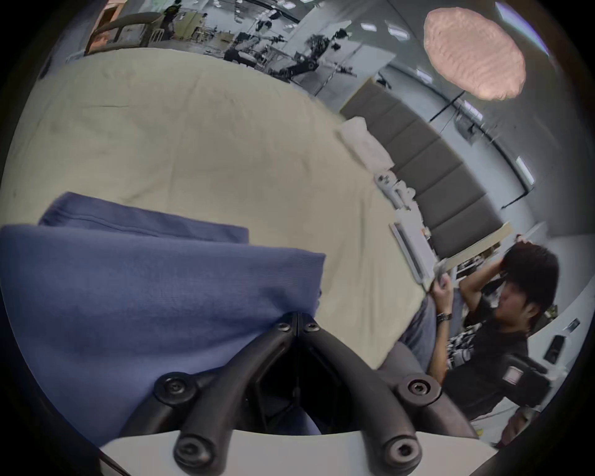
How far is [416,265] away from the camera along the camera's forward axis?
0.35m

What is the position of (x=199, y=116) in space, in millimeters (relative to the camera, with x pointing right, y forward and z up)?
(-139, 181, 172)

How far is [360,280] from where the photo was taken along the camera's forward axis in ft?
0.65

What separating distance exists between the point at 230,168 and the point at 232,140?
6.0cm

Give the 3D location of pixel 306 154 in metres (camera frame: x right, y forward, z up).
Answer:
(0.015, 0.295, 0.152)

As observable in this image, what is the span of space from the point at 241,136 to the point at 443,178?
808mm

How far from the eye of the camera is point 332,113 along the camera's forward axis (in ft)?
2.55

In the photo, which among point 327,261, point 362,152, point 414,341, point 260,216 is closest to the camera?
point 260,216

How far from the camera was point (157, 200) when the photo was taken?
0.11 meters

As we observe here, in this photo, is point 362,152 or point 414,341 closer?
point 414,341

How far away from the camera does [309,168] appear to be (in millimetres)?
271

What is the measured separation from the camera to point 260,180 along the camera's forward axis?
187mm

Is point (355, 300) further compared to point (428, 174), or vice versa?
point (428, 174)

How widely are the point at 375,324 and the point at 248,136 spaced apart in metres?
0.30

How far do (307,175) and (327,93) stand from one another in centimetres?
343.8

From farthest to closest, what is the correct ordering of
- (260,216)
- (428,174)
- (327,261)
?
(428,174)
(327,261)
(260,216)

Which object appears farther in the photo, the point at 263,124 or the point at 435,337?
the point at 435,337

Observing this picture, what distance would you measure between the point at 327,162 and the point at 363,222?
0.14 m

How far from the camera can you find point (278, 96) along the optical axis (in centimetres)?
43.4

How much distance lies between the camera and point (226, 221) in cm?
13.7

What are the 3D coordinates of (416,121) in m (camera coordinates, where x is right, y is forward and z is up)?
(0.594, 0.615, 0.586)

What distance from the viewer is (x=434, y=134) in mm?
564
